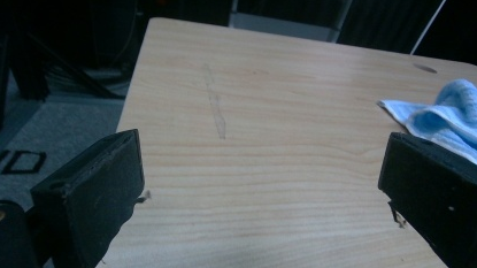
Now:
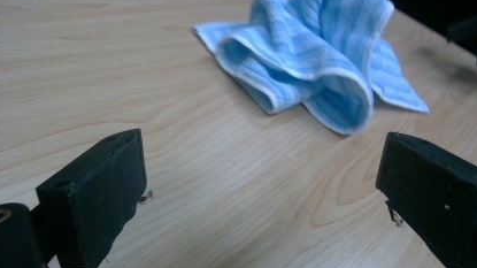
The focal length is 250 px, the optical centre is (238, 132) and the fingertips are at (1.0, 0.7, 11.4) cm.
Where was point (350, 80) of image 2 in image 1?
out of view
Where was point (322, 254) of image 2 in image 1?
out of view
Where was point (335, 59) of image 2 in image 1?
out of view
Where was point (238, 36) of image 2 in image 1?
[436, 110]
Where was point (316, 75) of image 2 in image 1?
out of view
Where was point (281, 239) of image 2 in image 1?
out of view
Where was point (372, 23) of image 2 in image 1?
out of view
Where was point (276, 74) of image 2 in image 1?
[474, 145]
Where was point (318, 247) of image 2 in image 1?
out of view
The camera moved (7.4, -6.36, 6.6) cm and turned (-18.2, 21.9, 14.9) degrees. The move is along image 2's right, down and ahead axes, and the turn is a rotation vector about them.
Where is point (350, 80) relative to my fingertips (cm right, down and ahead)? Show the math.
Match in image 1: out of view, so can't triangulate
Depth by eye ≈ 18.6 cm
Right of the camera = (x − centre x) × depth ÷ focal length = (350 − 238) × 18.6 ÷ 250 = 8.3 cm
Down from the camera = (y − centre y) × depth ÷ focal length = (80 − 132) × 18.6 ÷ 250 = -3.9 cm
From the fingertips = (right, down, depth) − fingertips = (8.3, -3.9, 18.6) − (1.0, 0.7, 11.4) = (7.3, -4.6, 7.2) cm
Between the fingers? no
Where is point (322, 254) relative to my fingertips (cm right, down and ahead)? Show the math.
Match in image 1: out of view, so can't triangulate
Depth by eye ≈ 14.3 cm
Right of the camera = (x − centre x) × depth ÷ focal length = (322 − 238) × 14.3 ÷ 250 = 4.8 cm
Down from the camera = (y − centre y) × depth ÷ focal length = (254 − 132) × 14.3 ÷ 250 = 7.0 cm
From the fingertips = (right, down, depth) − fingertips = (4.8, 7.0, 14.3) − (1.0, 0.7, 11.4) = (3.8, 6.3, 2.9) cm
Between the fingers? no
